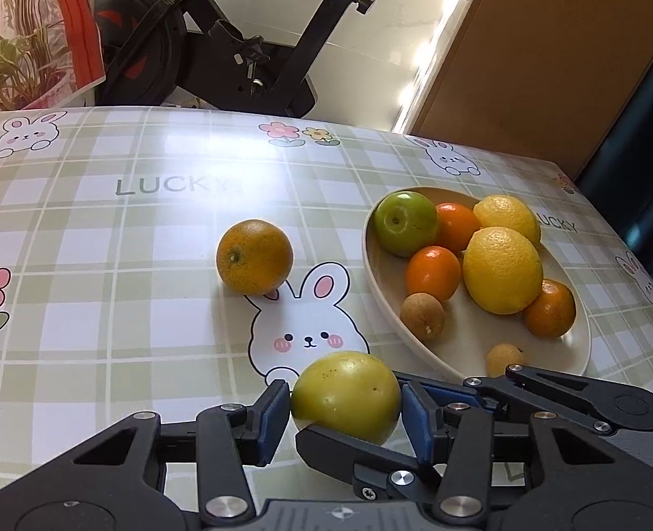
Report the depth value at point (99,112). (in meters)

It's 0.321 m away.

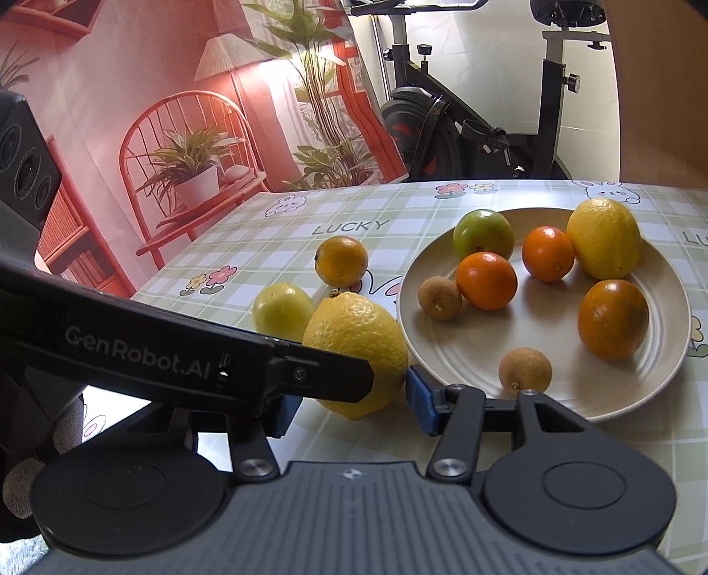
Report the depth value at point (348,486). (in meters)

It's 0.052 m away.

